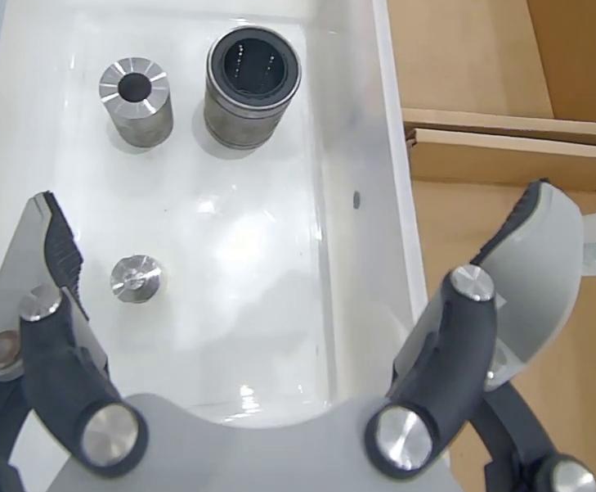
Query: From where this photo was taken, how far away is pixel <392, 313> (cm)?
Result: 19.6 centimetres
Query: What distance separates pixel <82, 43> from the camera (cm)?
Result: 24.2 centimetres
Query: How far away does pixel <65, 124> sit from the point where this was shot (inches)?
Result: 9.3 inches
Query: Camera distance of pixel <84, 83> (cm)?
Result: 24.1 centimetres
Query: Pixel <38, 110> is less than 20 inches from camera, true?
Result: yes
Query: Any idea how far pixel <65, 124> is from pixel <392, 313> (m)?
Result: 0.228 metres
